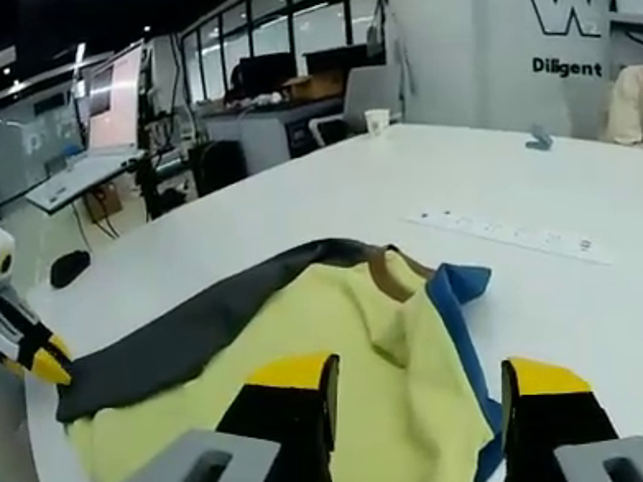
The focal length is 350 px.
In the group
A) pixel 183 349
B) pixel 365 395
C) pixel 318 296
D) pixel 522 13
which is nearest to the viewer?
pixel 365 395

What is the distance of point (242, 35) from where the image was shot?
4.632 m

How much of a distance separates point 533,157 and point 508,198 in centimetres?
25.7

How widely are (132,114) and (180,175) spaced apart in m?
3.529

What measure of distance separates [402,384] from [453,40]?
8.350ft

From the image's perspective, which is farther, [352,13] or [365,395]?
[352,13]

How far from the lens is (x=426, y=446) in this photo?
19.0cm

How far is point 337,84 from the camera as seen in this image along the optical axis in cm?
237.3

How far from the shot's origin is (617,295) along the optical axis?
0.250 meters

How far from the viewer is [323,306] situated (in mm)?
349

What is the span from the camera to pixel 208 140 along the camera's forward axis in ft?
9.296

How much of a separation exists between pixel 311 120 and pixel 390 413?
7.434 ft

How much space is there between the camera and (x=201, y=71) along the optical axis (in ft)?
17.876

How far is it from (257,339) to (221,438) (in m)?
0.265

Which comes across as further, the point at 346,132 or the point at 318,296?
the point at 346,132

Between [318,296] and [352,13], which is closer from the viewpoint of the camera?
[318,296]

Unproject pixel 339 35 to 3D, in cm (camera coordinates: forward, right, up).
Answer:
(352.1, 10.2, 234.9)

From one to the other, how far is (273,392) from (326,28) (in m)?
4.335

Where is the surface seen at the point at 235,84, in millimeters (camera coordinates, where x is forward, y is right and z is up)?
(2882, -841, 1367)

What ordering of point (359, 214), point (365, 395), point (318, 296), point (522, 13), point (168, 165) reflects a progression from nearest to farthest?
point (365, 395) → point (318, 296) → point (359, 214) → point (522, 13) → point (168, 165)

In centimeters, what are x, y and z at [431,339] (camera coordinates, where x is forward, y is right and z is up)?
(24.6, 8.0, -7.6)

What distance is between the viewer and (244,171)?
8.801ft

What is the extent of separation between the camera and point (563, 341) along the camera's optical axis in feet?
0.765
